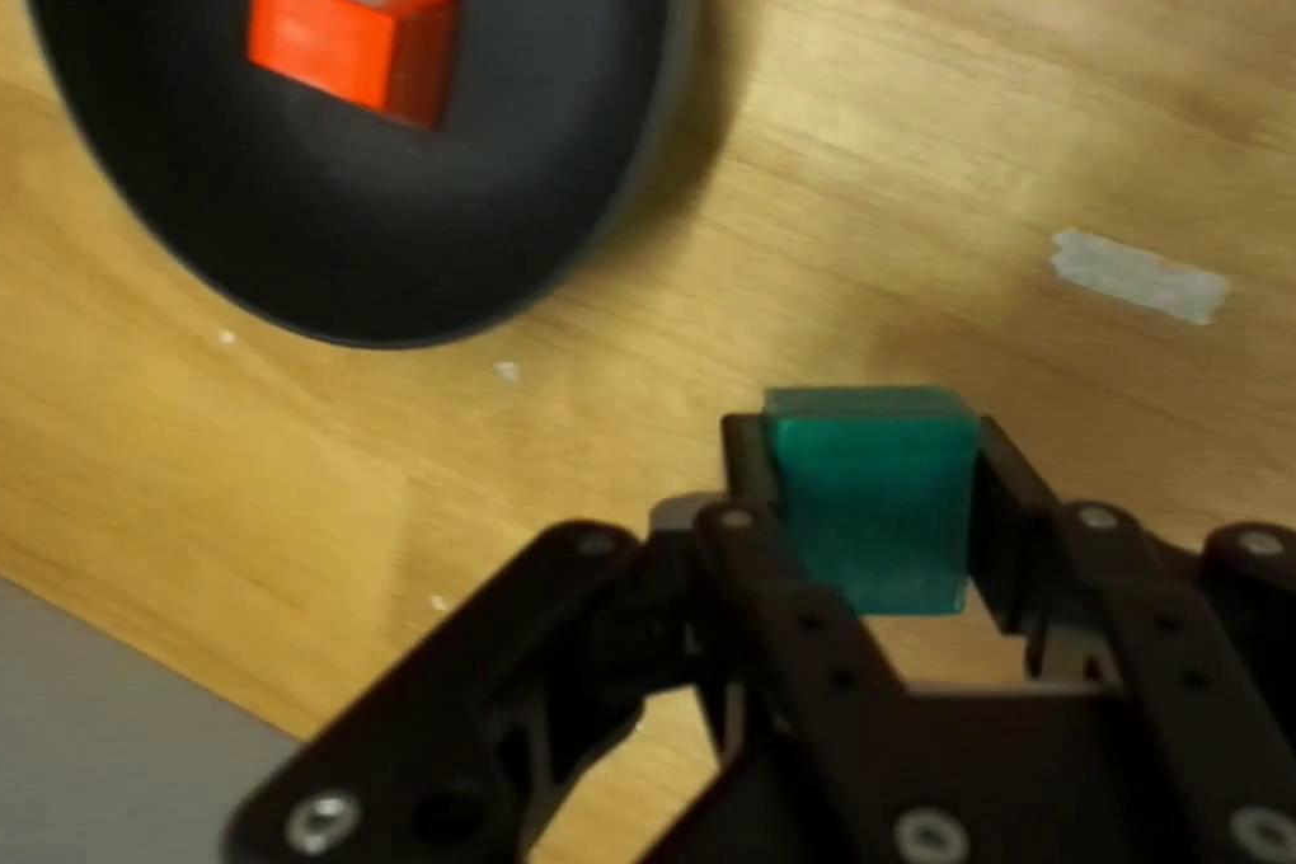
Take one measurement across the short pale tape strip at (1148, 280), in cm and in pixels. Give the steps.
Actual size ≈ 4.1 cm
Edges: (1053, 250), (1223, 304)
Apparent size = √((1223 − 1053)² + (304 − 250)²) = 178 px
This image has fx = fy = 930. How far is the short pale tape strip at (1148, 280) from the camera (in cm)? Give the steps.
Depth = focal length × actual size ÷ apparent size = 930 × 4.1 ÷ 178 = 21.4 cm
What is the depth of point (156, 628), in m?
0.390
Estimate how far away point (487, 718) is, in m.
0.089
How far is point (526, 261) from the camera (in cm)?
24.6
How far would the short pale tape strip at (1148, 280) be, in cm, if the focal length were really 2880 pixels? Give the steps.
Depth = focal length × actual size ÷ apparent size = 2880 × 4.1 ÷ 178 = 66.3 cm
